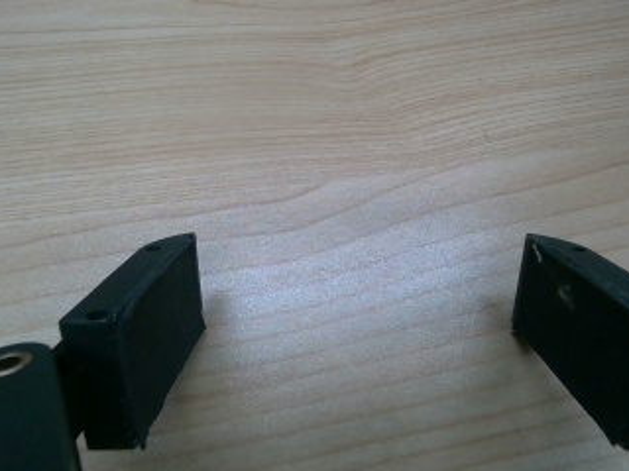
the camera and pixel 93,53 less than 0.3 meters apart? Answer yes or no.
yes
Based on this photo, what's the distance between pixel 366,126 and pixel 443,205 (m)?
0.035
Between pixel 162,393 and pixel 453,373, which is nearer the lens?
pixel 162,393
